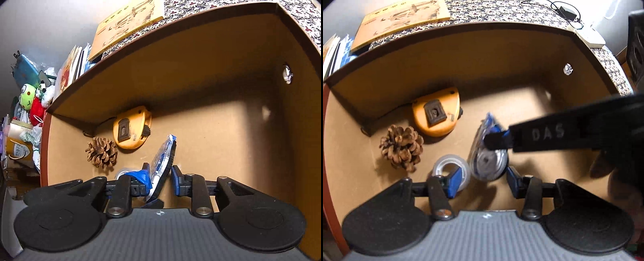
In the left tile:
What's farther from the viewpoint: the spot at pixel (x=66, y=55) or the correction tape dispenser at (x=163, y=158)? The farther one is the spot at pixel (x=66, y=55).
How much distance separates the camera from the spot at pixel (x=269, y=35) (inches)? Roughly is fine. Somewhere near 3 in.
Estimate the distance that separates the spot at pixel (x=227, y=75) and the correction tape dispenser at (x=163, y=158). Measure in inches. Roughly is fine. It's about 4 in.
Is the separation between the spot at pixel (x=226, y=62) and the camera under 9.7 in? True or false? True.
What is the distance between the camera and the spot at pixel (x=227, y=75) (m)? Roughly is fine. It's roughly 0.14 m from the lens.
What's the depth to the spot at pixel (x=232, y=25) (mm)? About 81 mm from the camera.
